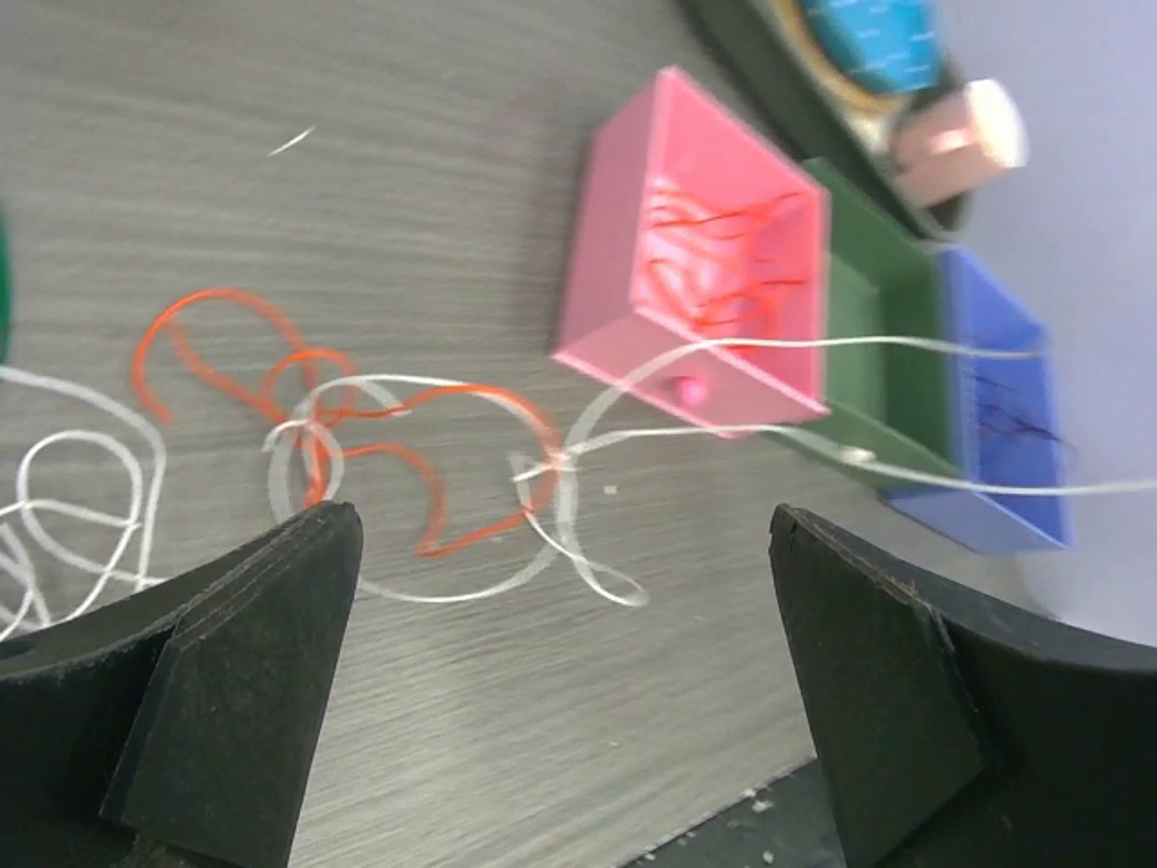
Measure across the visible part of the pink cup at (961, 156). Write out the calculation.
Physical span ≈ 8.3 cm
Edges: (936, 103), (977, 187)
Apparent span = √((977 - 936)² + (187 - 103)²) = 93 px
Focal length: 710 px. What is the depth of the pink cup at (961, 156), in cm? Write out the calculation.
Depth = focal length · physical span / apparent span = 710 · 8.3 / 93 = 63.4 cm
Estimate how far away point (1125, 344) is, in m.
0.673
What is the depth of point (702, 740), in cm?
40.3
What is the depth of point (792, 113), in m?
0.568
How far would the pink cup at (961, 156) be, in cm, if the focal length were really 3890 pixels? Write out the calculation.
Depth = focal length · physical span / apparent span = 3890 · 8.3 / 93 = 347.2 cm
